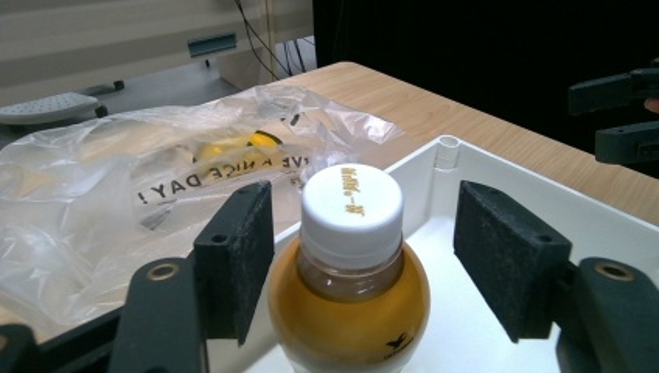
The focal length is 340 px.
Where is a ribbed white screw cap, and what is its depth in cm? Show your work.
Location: (350, 229)
Endpoints: (302, 216), (401, 216)
Span in the image = 401 - 302 = 99 px
Real span ≈ 2.6 cm
Depth = focal length * real span / span in the image = 340 * 2.6 / 99 = 8.9 cm
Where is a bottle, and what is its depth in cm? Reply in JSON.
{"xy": [348, 291], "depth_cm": 10.2}
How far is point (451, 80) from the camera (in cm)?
140.3
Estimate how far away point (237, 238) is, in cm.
7.2
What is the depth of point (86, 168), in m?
0.27
